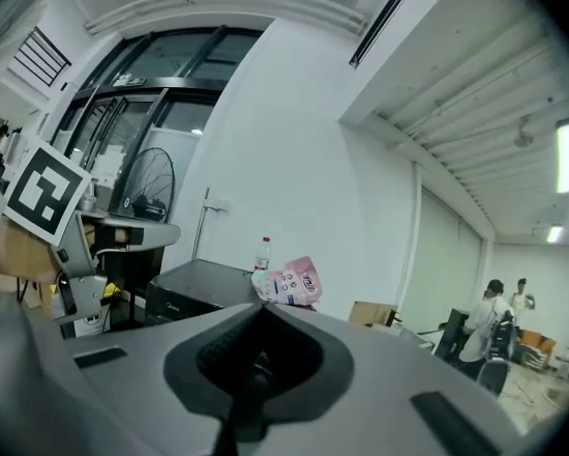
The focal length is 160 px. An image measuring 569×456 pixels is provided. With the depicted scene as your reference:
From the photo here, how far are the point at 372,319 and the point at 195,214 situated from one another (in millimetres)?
1939

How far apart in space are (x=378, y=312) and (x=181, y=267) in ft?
5.846

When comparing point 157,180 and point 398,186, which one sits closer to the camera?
point 157,180

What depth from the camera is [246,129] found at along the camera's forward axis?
1.179 meters

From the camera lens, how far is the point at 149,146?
4.242 feet

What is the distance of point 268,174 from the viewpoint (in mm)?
1208

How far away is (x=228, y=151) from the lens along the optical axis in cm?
114.3

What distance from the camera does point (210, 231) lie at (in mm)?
1102

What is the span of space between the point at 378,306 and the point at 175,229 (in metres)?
1.834

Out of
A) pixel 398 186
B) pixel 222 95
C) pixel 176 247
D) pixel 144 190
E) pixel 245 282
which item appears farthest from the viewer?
pixel 398 186

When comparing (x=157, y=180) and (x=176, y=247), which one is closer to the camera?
(x=176, y=247)

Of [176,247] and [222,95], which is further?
[222,95]

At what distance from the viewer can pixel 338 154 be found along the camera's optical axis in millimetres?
1353

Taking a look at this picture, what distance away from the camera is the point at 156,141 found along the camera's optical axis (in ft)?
4.305

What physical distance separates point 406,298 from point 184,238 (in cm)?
245.1

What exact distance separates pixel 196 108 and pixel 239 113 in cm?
88.5

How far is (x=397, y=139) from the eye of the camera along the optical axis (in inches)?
56.63

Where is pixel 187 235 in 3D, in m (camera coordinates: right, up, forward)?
(-0.731, -0.058, 1.051)

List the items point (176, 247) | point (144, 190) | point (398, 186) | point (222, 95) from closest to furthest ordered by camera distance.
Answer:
point (176, 247), point (222, 95), point (144, 190), point (398, 186)

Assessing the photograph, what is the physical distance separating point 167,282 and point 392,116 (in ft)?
7.414

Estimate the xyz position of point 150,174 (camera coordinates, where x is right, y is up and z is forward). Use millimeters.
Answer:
(-1430, 591, 1287)

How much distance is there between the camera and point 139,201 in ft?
2.452

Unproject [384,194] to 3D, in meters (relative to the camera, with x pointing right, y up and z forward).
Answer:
(1.016, 0.339, 1.456)
